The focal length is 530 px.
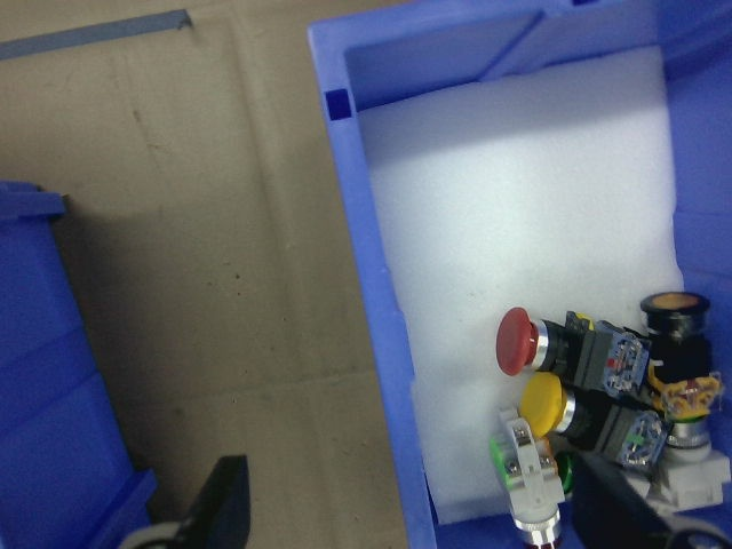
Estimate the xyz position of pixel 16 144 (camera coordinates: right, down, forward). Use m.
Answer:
(-0.210, -0.077, 0.312)

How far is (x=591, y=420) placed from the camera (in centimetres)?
29.8

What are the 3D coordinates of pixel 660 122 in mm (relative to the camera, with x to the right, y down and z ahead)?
(168, -88, 306)

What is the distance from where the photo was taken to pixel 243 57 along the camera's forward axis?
1.000 feet

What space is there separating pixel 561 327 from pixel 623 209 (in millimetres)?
80

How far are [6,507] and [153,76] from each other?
0.761ft

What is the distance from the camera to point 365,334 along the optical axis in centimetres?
33.0

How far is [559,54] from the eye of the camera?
0.273 meters

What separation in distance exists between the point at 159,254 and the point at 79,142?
0.080 metres

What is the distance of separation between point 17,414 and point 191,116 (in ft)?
0.594

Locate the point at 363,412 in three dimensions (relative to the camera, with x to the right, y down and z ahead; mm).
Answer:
(-5, 89, 338)

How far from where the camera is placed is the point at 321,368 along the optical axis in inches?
13.14

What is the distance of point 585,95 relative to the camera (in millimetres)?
303

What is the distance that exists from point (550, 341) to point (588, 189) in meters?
0.094

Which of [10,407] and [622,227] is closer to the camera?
[10,407]

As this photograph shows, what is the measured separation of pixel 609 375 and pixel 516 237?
94mm

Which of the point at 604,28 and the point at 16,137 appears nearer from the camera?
the point at 604,28

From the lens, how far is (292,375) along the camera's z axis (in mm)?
335

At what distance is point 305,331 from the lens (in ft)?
1.083

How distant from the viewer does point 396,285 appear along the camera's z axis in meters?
0.320

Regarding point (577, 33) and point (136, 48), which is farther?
point (136, 48)
